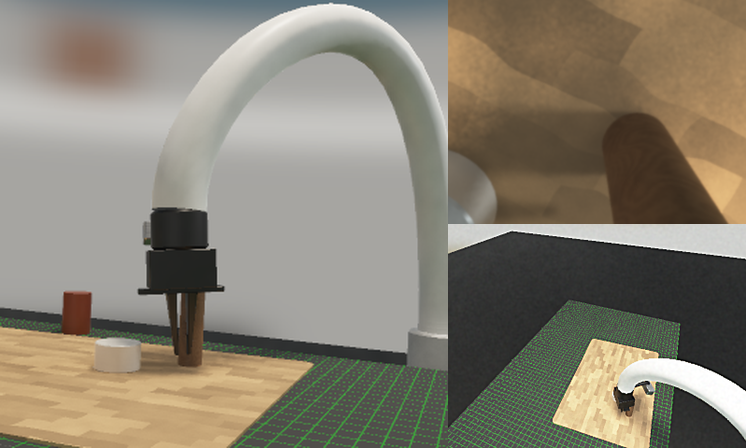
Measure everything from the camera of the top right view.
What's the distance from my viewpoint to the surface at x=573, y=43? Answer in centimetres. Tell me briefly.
13.4 centimetres from the camera.
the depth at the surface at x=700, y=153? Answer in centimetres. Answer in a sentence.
Its depth is about 14.9 centimetres.
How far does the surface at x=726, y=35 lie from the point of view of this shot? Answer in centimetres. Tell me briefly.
Looks like 13.5 centimetres.
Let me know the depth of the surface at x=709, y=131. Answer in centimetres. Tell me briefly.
Around 14.7 centimetres.
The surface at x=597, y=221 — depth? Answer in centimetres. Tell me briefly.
About 15.7 centimetres from the camera.
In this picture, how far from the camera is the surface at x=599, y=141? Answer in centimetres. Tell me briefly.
About 14.6 centimetres.
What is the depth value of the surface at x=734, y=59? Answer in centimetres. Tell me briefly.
Approximately 13.8 centimetres.
